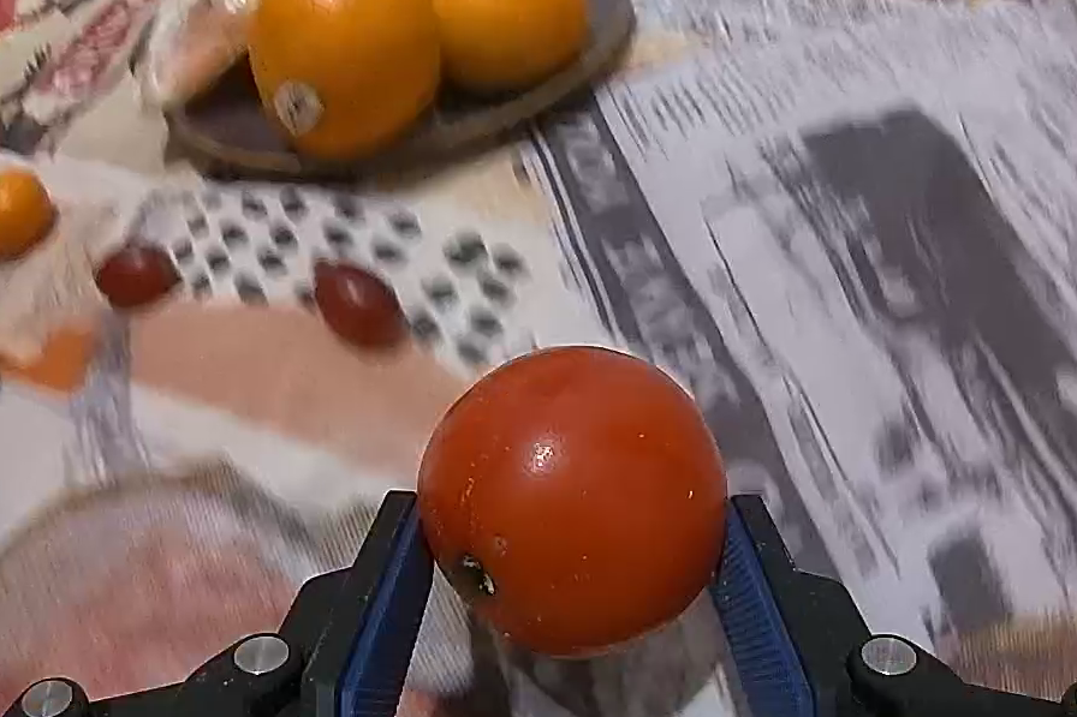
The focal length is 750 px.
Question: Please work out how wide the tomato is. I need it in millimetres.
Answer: 43mm.

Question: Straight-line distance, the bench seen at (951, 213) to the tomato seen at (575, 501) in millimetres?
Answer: 178mm.

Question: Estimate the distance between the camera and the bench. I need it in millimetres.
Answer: 211mm.

